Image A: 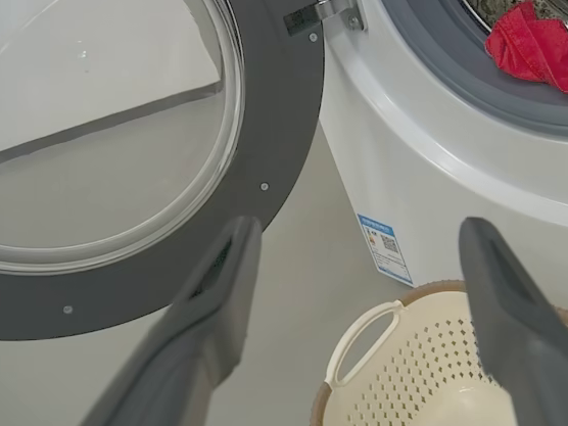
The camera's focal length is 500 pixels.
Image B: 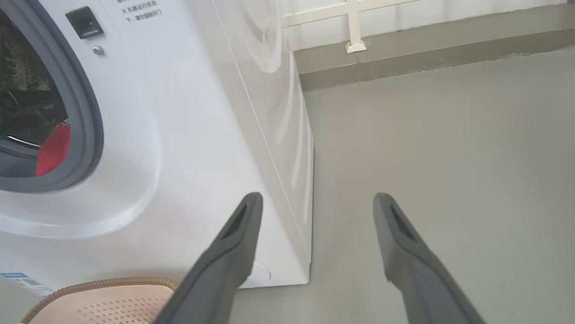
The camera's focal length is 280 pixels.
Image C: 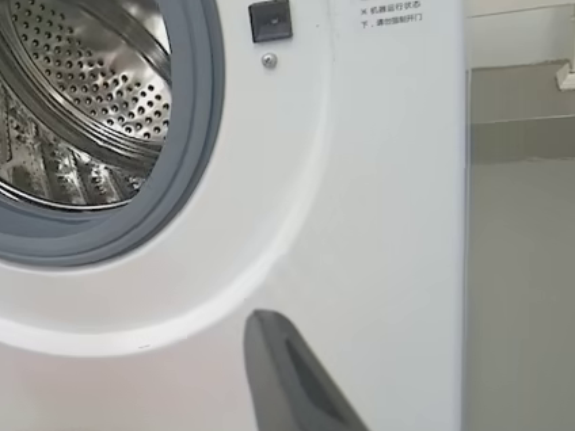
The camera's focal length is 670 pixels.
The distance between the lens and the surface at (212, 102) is 15.7 in.
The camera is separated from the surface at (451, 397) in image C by 17.8 in.
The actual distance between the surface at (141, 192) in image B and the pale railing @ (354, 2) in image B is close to 31.6 in.
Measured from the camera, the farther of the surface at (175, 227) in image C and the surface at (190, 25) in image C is the surface at (175, 227) in image C.
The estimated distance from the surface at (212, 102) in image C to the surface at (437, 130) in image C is 4.8 in.
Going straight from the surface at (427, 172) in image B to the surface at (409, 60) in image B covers 17.5 in.
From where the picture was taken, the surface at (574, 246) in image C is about 35.4 in away.
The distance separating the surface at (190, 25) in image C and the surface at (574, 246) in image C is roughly 26.2 in.
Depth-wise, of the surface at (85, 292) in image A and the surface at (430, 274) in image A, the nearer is the surface at (85, 292) in image A.
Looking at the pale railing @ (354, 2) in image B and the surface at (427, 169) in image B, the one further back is the pale railing @ (354, 2) in image B.
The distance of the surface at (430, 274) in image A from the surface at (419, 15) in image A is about 12.5 in.
